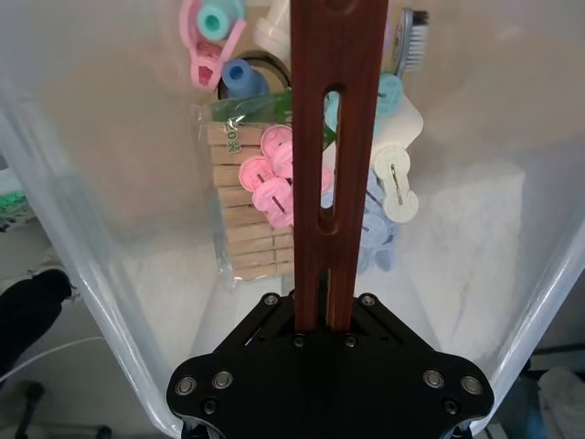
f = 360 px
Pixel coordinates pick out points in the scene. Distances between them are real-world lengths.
Point (110, 380) and point (537, 89) sit about 164 cm from each other.
Looking through the camera, point (537, 89) is about 37 cm away.
Point (80, 363) and point (31, 391) are 29 cm apart.
